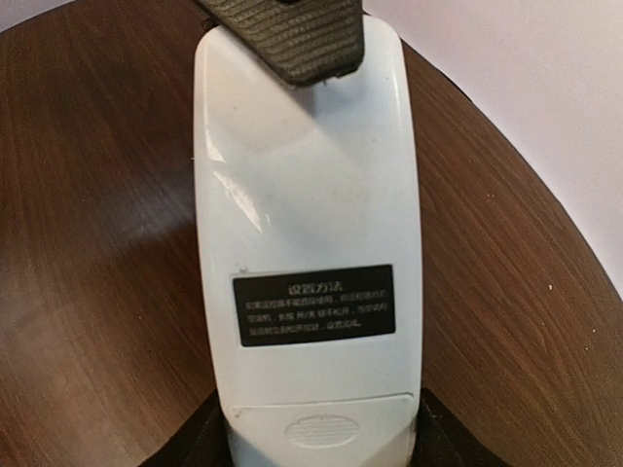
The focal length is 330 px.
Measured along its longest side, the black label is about 36 mm.
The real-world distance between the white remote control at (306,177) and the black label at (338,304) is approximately 29 mm.
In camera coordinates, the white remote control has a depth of 72 mm.
